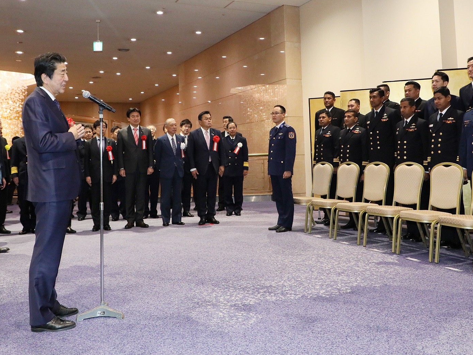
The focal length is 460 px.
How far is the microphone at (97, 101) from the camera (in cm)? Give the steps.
Edges: (82, 91), (115, 112)
Actual span parallel to the image plane ≈ 23.3 cm
Span in pixels = √((115 - 82)² + (112 - 91)²) = 39 px
Distance = focal length × actual span / span in pixels = 460 × 23.3 / 39 = 274.8 cm
